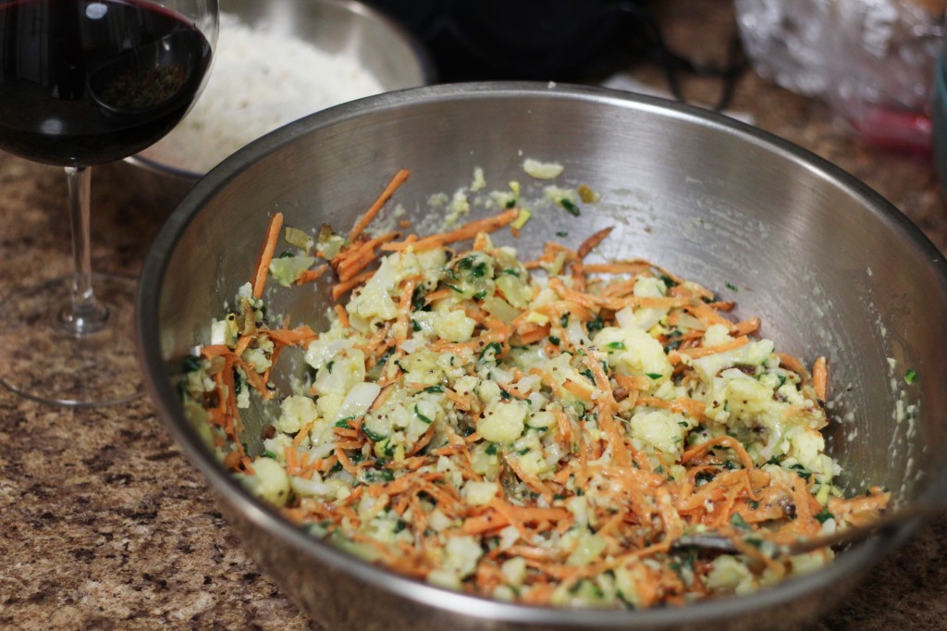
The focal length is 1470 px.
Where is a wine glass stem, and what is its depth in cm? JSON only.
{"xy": [81, 280], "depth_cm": 57.7}
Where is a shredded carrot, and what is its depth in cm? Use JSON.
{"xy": [457, 233], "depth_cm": 56.2}
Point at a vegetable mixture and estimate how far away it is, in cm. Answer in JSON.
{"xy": [527, 418], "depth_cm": 50.8}
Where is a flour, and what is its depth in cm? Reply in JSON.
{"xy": [258, 93], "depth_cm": 68.0}
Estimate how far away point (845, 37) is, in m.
0.701
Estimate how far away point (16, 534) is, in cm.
50.5
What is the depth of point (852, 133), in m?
0.727
